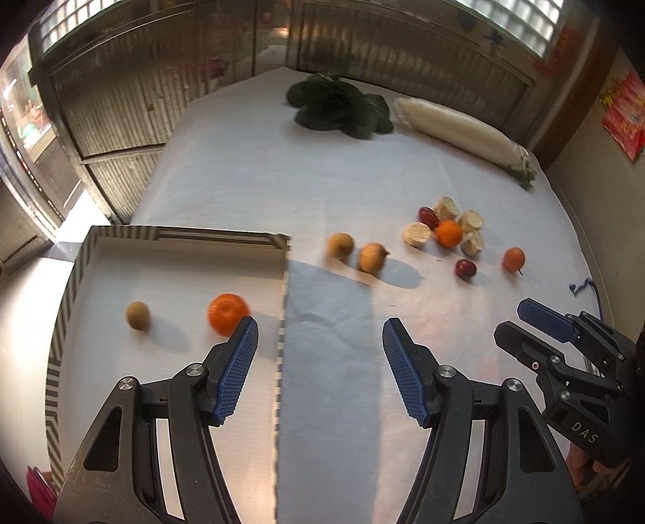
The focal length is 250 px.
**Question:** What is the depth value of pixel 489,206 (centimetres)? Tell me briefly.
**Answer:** Roughly 31.7 cm from the viewpoint.

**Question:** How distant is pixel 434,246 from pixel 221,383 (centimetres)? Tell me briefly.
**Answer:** Estimated: 25.8 cm.

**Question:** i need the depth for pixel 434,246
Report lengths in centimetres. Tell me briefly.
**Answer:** Maybe 26.2 cm.

